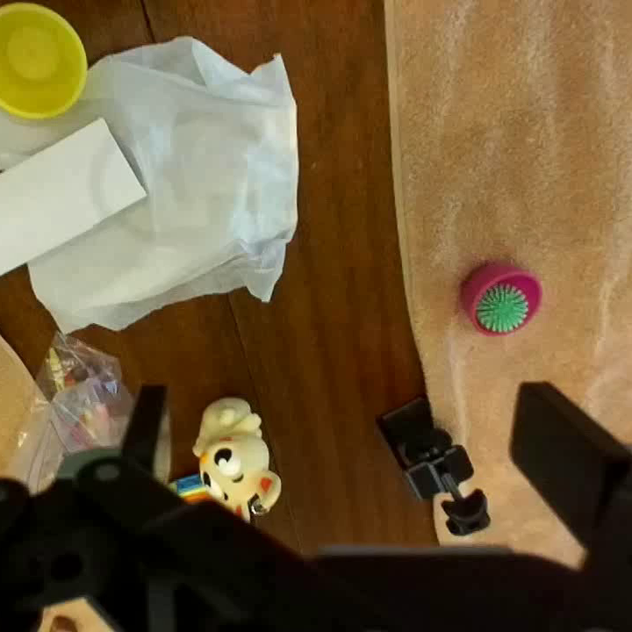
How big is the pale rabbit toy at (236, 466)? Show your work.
Real size ≈ 9.5 cm
Endpoints: (215, 401), (252, 513)
Apparent size = √((252 − 215)² + (513 − 401)²) = 118 px
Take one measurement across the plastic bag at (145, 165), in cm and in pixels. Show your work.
Real size ≈ 17.5 cm
Endpoints: (115, 55), (183, 299)
Apparent size = √((183 − 115)² + (299 − 55)²) = 253 px
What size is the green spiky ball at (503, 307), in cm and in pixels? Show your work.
Real size ≈ 3.9 cm
Endpoints: (489, 330), (516, 288)
Apparent size = √((516 − 489)² + (330 − 288)²) = 50 px
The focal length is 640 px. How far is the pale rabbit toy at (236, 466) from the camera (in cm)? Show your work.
Depth = focal length × real size / apparent size = 640 × 9.5 / 118 = 51.5 cm
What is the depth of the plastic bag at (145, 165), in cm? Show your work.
Depth = focal length × real size / apparent size = 640 × 17.5 / 253 = 44.3 cm
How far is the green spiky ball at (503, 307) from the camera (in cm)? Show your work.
Depth = focal length × real size / apparent size = 640 × 3.9 / 50 = 49.9 cm
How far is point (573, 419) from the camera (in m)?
0.135
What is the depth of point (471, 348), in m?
0.569
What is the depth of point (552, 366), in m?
0.596
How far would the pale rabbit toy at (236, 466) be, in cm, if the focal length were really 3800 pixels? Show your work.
Depth = focal length × real size / apparent size = 3800 × 9.5 / 118 = 305.9 cm
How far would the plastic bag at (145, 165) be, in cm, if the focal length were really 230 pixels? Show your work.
Depth = focal length × real size / apparent size = 230 × 17.5 / 253 = 15.9 cm
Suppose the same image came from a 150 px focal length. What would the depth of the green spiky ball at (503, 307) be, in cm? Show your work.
Depth = focal length × real size / apparent size = 150 × 3.9 / 50 = 11.7 cm
